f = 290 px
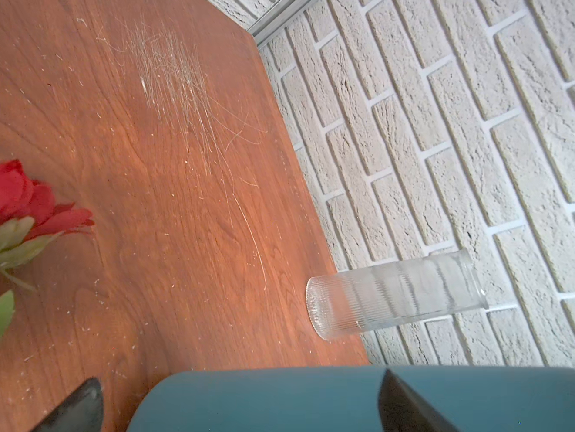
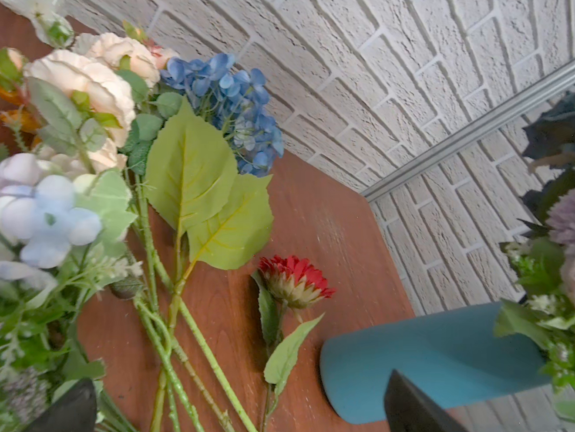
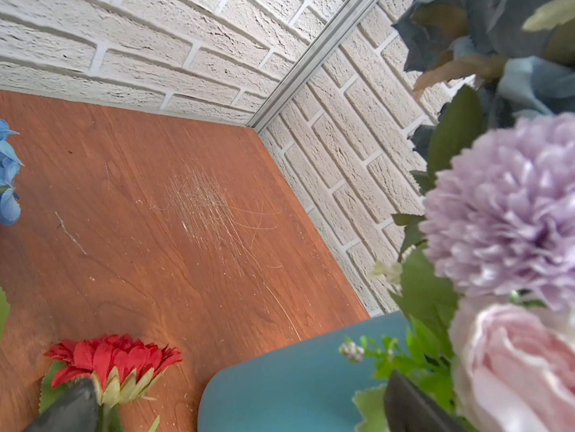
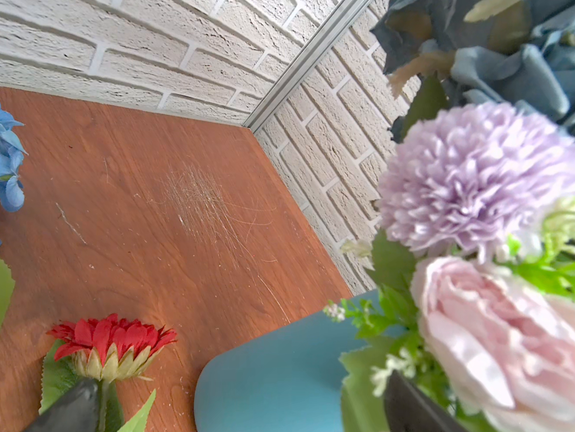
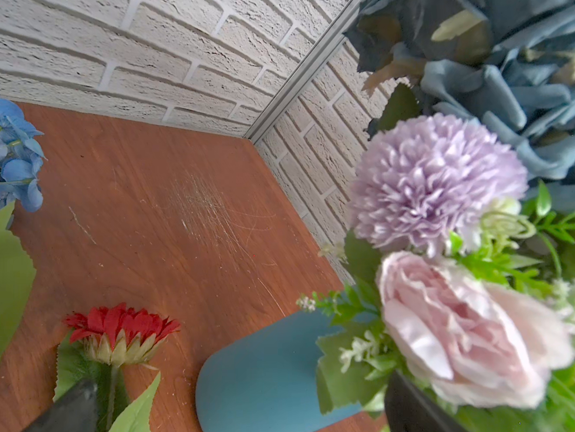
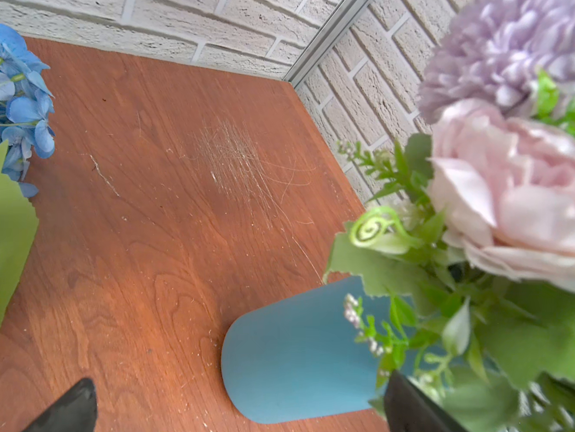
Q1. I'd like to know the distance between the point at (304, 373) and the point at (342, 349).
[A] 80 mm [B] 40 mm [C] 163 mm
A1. [B]

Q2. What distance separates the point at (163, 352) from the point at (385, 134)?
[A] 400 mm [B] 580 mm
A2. [B]

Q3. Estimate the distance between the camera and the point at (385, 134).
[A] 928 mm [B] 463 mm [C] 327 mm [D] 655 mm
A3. [D]

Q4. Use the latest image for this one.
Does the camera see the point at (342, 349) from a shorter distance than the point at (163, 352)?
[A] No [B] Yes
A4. [B]

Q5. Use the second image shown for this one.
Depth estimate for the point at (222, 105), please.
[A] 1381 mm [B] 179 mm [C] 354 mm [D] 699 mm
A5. [C]

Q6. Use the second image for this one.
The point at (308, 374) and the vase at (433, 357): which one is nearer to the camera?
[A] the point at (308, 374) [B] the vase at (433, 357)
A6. [B]

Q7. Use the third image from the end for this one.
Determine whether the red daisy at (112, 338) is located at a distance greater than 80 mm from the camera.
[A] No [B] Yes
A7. [B]

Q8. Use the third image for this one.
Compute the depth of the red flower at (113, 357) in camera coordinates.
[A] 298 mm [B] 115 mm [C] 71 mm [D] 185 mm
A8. [D]

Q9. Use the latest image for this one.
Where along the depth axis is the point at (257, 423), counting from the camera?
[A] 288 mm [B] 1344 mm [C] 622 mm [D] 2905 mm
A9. [A]

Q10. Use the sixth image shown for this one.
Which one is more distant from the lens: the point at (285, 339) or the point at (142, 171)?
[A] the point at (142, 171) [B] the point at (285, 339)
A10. [A]

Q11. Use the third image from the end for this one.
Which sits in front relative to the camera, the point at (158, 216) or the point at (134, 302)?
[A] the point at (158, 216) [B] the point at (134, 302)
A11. [B]

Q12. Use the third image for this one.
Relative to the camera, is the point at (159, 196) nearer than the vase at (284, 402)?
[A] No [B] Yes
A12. [A]

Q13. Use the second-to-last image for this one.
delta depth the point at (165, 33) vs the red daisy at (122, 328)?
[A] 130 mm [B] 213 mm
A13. [B]

